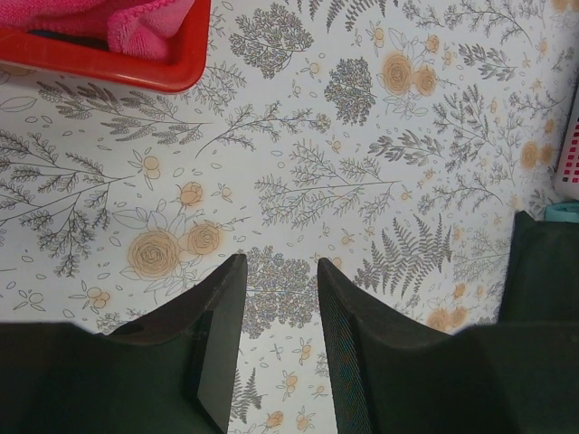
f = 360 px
The surface at (x=469, y=165) appears at a camera distance of 43 cm.
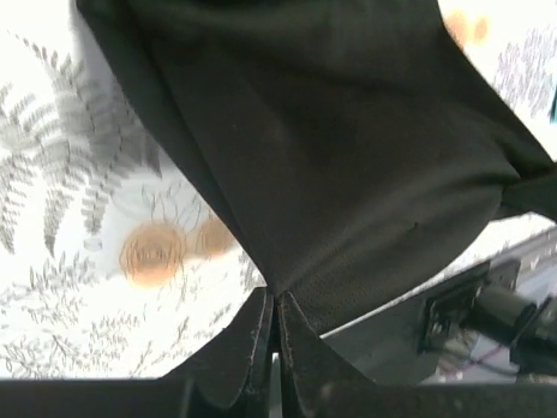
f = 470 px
The surface at (x=43, y=99) appears at a camera distance of 21 cm.
